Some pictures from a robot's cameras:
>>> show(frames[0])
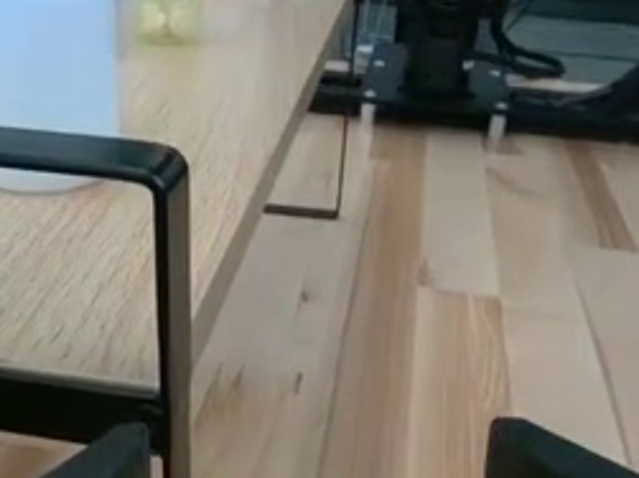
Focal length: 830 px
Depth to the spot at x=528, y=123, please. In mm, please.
Roughly 723 mm.
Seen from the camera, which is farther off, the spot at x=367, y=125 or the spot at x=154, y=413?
The spot at x=367, y=125.
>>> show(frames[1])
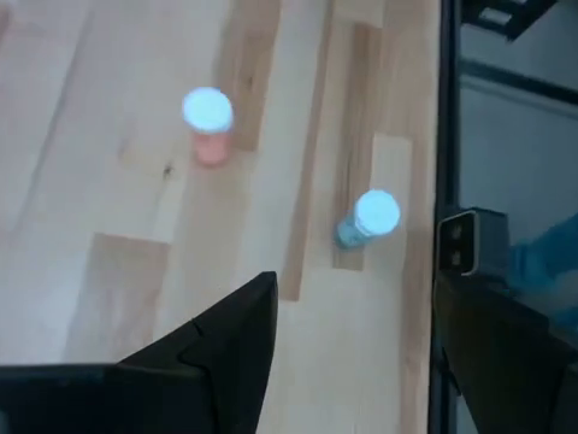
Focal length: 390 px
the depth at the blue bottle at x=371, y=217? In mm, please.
Roughly 222 mm.
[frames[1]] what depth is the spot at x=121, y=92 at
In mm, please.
Roughly 283 mm.
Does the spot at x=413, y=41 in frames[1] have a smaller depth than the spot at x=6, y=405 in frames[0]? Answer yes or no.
No.
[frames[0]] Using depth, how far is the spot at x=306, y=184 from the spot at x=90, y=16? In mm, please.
Roughly 420 mm.
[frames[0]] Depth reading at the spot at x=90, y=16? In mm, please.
Roughly 162 mm.
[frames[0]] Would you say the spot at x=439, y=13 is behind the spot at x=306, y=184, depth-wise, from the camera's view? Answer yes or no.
Yes.
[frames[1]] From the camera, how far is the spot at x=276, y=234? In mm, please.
Roughly 274 mm.
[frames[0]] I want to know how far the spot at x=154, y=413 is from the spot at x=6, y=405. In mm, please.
Roughly 23 mm.
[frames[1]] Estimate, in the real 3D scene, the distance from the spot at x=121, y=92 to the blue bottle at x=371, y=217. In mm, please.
Roughly 196 mm.
